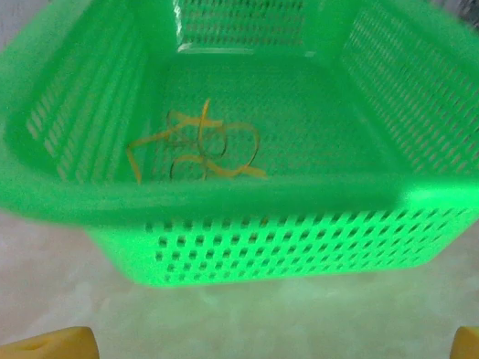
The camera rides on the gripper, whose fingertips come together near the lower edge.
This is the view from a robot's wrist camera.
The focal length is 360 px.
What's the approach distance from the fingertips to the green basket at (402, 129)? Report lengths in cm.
20.4cm
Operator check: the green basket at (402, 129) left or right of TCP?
right
